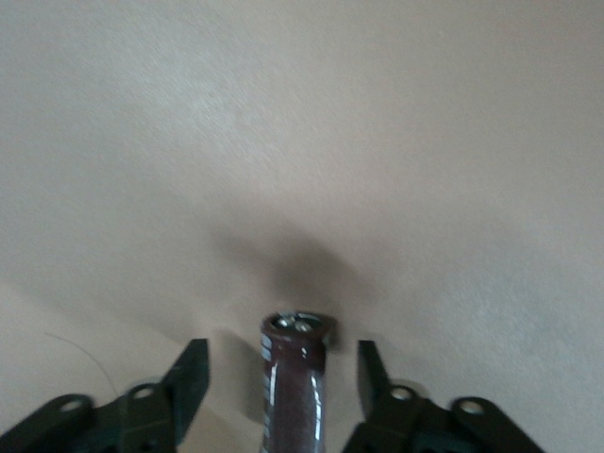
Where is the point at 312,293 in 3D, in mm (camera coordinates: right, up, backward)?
(4, -29, -167)

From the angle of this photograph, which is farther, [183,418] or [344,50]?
[344,50]

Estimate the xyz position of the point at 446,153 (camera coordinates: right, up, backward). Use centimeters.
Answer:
(6.1, 3.3, -15.8)

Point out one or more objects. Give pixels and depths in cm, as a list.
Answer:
- capacitor [293,381]: 14.1 cm

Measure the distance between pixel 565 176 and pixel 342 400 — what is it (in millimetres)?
142

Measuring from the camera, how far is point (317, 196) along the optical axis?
16.2cm

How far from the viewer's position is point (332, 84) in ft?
0.512

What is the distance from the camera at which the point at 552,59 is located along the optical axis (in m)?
0.152

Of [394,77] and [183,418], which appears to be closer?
[183,418]

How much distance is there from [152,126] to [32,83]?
2.23 inches

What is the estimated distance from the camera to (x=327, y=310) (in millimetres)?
168

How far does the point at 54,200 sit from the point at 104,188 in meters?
0.025

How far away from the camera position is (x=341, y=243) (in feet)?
0.539

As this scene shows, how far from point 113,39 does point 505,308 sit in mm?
211

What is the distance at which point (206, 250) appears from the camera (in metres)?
0.167

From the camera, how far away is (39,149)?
0.165 m

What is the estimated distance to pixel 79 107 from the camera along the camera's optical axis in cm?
16.2

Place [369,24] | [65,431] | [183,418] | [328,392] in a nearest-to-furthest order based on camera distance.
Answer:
[65,431] → [183,418] → [369,24] → [328,392]
